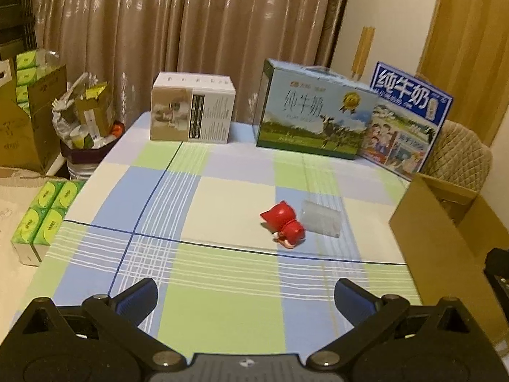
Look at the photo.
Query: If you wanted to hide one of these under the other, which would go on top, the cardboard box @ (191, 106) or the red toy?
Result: the cardboard box
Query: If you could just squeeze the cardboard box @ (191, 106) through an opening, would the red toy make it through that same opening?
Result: yes
